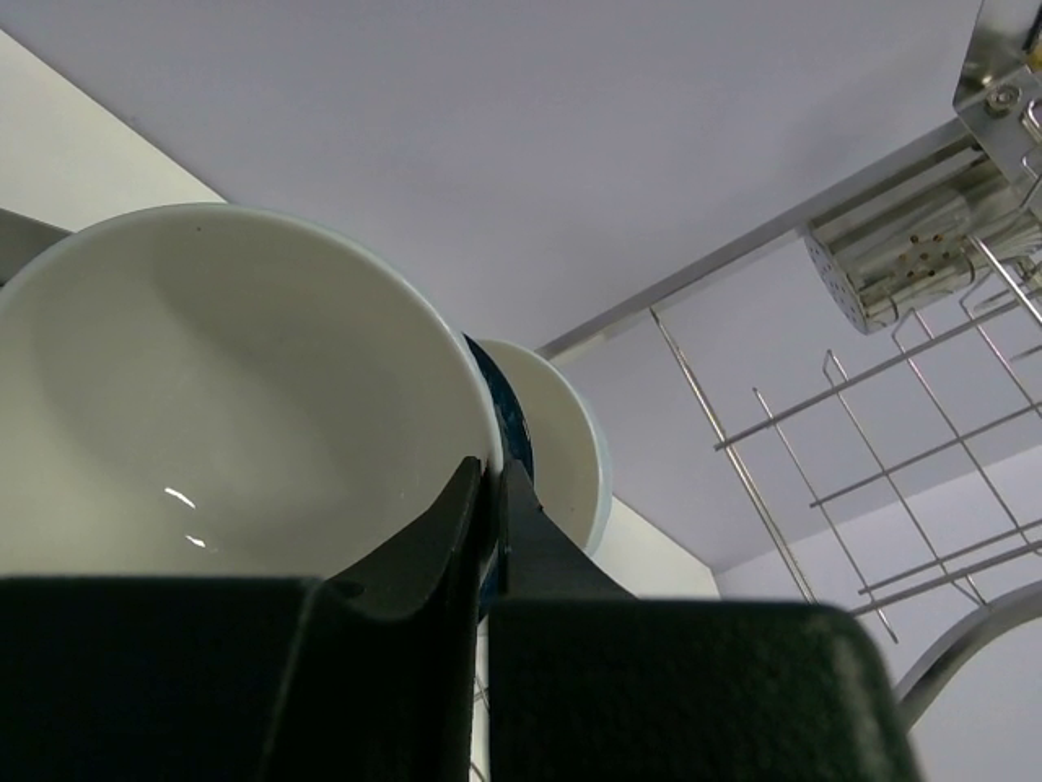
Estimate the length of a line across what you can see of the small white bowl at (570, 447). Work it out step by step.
True size ≈ 7.9 cm
Opposite edges: (527, 350), (599, 542)
Size in the image = √((599 − 527)² + (542 − 350)²) = 205 px
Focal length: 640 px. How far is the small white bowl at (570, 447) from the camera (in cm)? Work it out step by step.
Distance = focal length × true size / size in the image = 640 × 7.9 / 205 = 24.7 cm
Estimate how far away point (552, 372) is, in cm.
24.9
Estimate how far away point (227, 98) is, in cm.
33.2
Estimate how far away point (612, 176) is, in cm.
41.7
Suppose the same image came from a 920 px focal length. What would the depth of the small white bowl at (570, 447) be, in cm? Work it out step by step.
Distance = focal length × true size / size in the image = 920 × 7.9 / 205 = 35.5 cm
